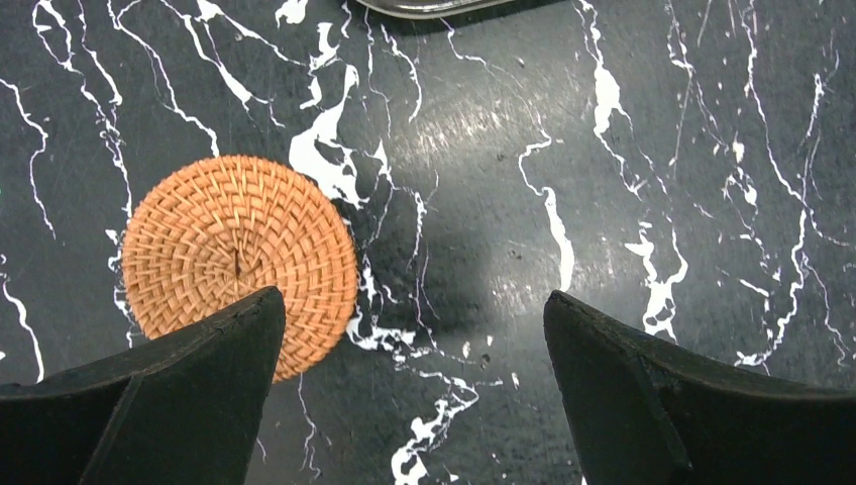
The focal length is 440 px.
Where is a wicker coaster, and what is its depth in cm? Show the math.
Pixel: (236, 227)
Endpoints: (130, 222), (354, 299)
Span in pixels = √((354 − 130)² + (299 − 222)²) = 237 px
Actual span ≈ 9.8 cm
Depth = focal length × actual span / span in pixels = 440 × 9.8 / 237 = 18.2 cm
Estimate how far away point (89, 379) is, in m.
0.072
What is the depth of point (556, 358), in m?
0.139
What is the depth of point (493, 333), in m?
0.201
